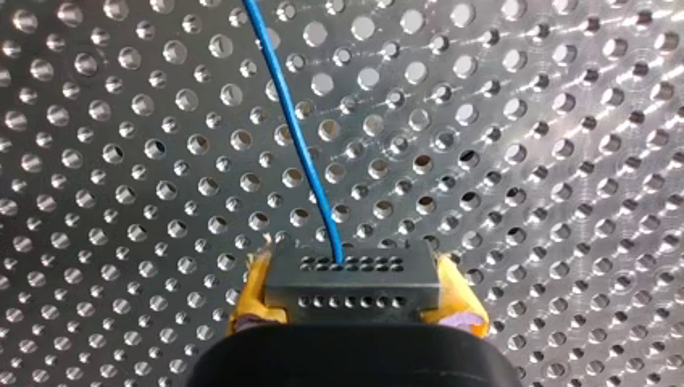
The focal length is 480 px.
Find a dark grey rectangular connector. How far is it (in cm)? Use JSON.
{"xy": [376, 289], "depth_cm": 11.3}
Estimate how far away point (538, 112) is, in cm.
20.9
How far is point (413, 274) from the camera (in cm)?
11.6
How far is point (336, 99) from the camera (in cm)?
21.0
